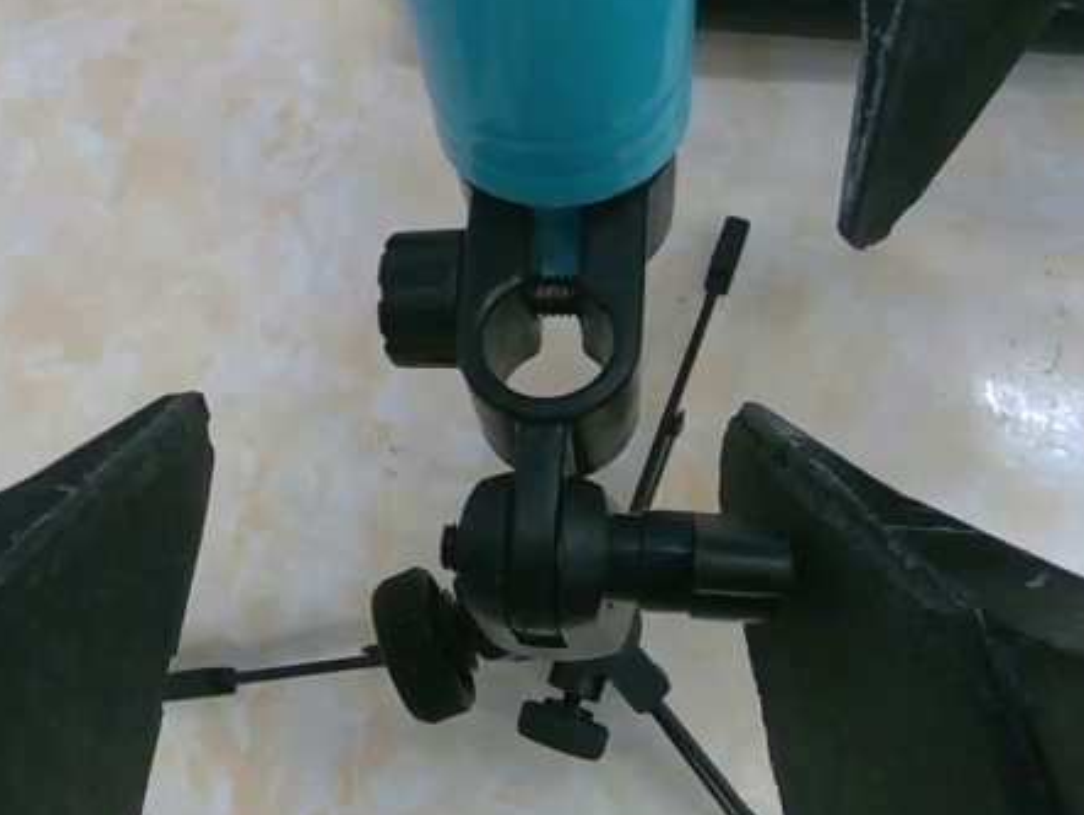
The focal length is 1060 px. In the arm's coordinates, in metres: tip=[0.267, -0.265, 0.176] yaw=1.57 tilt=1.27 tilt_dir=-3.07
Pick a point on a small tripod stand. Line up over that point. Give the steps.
Small tripod stand: at (707, 570)
Spot straight below the gripper: (453, 432)
Error right in the image ~ 0.033 m
Error up in the image ~ -0.023 m
Image right, in the arm's axes = (cos(yaw), sin(yaw)) = (cos(1.57), sin(1.57)) = (0.001, 1.000)
Image up, in the arm's axes = (-sin(yaw), cos(yaw)) = (-1.000, 0.001)
Move = error right * image right + error up * image up = 0.033 * (0.001, 1.000) + (-0.023) * (-1.000, 0.001) = (0.023, 0.033) m
Target = tip + move = (0.267, -0.265) + (0.023, 0.033) = (0.290, -0.232) m
Distance to move = sqrt(0.023**2 + 0.033**2) = 0.040 m
Lined up before the move (within 0.02 m)? 0.040 >= 0.02, so no
